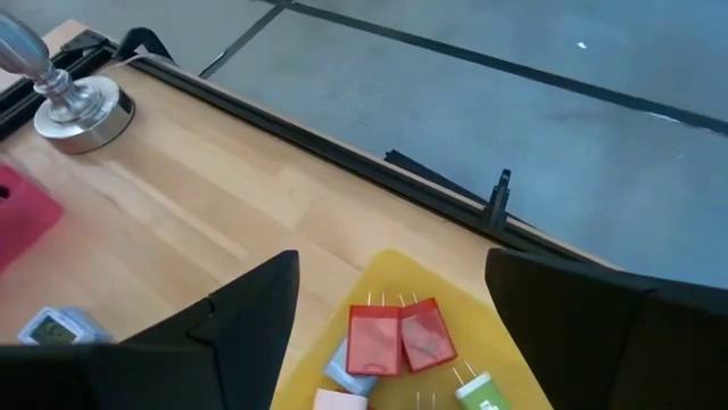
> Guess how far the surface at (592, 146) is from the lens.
Roughly 56.0 in
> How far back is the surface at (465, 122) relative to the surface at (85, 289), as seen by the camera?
Roughly 44.5 in
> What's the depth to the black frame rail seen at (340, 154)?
Roughly 18.5 in
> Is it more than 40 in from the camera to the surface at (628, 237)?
Yep
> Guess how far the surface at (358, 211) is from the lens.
Roughly 17.2 in
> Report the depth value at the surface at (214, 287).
Roughly 16.1 in
